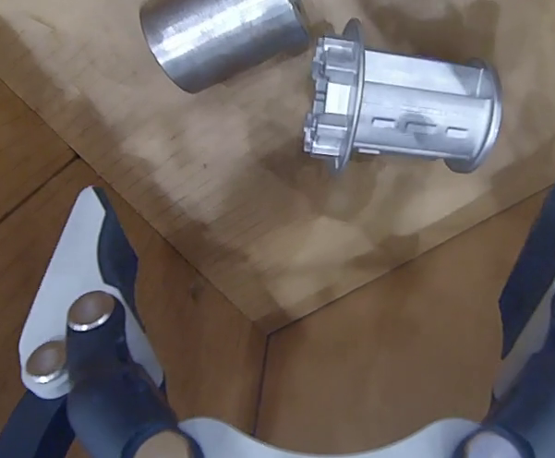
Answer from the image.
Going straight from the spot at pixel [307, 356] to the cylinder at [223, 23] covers 17.0 centimetres.
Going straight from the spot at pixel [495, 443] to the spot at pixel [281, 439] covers 17.5 centimetres.
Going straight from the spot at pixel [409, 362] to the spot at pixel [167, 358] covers 10.4 centimetres.
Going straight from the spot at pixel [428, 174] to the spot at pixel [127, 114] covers 14.3 centimetres.
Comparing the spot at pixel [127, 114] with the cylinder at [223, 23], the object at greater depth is the spot at pixel [127, 114].
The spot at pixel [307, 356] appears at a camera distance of 24.6 centimetres.
